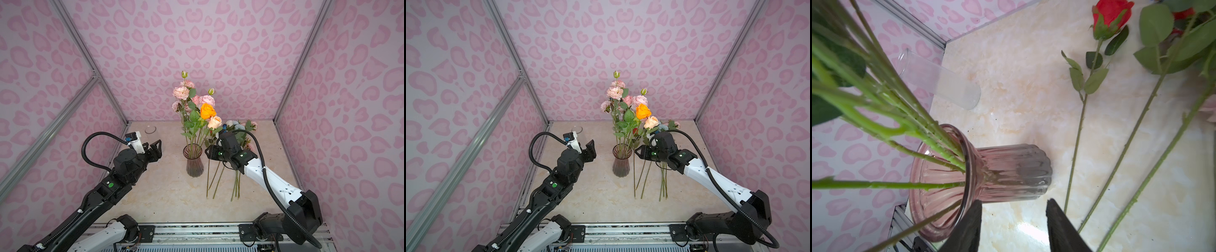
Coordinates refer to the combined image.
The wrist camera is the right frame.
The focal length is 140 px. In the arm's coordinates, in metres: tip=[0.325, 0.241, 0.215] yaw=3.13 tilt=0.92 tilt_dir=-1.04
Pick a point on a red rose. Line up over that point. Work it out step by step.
Red rose: pixel (1111, 17)
Where the gripper would land: (1074, 183)
Error right in the picture ~ 0.099 m
Error up in the picture ~ 0.254 m
Picture right, in the arm's axes = (cos(yaw), sin(yaw)) = (cos(3.13), sin(3.13)) = (-1.000, 0.012)
Picture up, in the arm's axes = (-sin(yaw), cos(yaw)) = (-0.012, -1.000)
Move = error right * picture right + error up * picture up = 0.099 * (-1.000, 0.012) + 0.254 * (-0.012, -1.000) = (-0.102, -0.253) m
New position = tip + move = (0.325, 0.241) + (-0.102, -0.253) = (0.223, -0.012) m
Distance to move = sqrt((-0.102)**2 + (-0.253)**2) = 0.273 m
Lined up to begin with (within 0.02 m)? 0.273 >= 0.02, so no
